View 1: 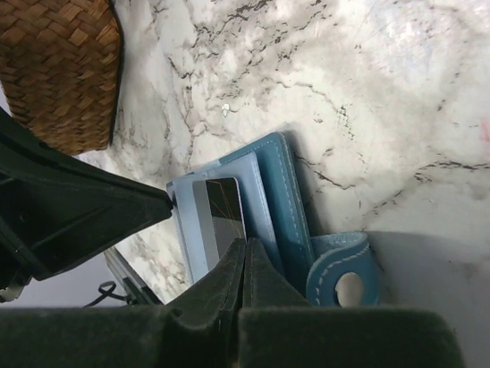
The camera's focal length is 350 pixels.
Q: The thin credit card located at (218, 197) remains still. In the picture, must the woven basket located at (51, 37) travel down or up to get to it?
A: down
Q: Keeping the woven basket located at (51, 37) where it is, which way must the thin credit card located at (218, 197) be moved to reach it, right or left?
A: left
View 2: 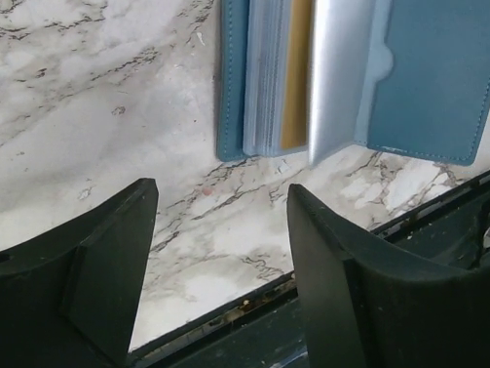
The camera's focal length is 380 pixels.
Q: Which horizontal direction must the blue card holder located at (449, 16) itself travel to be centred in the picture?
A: left
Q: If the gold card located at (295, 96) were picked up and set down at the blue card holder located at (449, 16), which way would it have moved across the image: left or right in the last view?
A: right
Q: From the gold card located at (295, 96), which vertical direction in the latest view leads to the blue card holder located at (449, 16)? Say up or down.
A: up
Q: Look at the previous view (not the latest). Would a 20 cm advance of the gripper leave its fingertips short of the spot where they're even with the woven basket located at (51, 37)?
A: No
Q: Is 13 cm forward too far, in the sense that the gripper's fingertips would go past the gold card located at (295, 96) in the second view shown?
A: Yes
